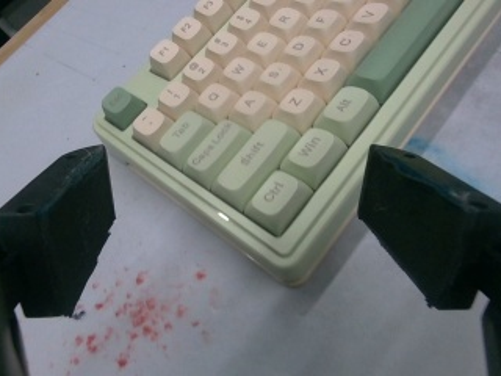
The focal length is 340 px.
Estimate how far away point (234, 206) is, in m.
0.140
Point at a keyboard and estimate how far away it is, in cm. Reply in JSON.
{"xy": [281, 82], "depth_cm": 15.4}
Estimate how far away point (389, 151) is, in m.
0.096
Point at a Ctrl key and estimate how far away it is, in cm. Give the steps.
Position in the image: (282, 196)
Edge pixels: (260, 225), (295, 178)
Size in the image = √((295 − 260)² + (225 − 178)²) = 59 px
Real size ≈ 2.2 cm
Distance from the camera = focal length × real size ÷ size in the image = 340 × 2.2 ÷ 59 = 12.7 cm
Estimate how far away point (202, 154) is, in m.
0.149
